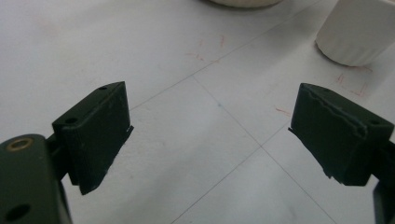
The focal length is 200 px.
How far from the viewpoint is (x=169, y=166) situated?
15.2cm

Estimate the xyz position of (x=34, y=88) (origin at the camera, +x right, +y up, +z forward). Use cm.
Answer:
(-14.7, 2.2, 18.1)

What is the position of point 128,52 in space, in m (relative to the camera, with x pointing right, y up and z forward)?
(-0.071, 0.062, 0.210)

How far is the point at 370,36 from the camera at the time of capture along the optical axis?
0.177 m

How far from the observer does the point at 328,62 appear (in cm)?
21.7

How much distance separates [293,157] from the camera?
6.29 inches

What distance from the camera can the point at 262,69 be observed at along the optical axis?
0.207 m

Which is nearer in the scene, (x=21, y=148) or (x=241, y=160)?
(x=21, y=148)

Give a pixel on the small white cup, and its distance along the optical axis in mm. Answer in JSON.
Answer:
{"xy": [358, 32], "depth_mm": 180}

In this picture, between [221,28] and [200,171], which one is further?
[221,28]

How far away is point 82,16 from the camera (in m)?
0.236

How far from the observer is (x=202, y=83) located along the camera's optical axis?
0.194 m

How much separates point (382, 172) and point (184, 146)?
0.119 meters

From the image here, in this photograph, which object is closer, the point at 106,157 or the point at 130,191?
the point at 106,157

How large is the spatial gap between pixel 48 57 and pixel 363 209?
0.982 feet

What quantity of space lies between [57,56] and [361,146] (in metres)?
0.246

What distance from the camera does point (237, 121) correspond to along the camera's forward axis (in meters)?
0.174

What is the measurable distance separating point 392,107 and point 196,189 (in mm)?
197
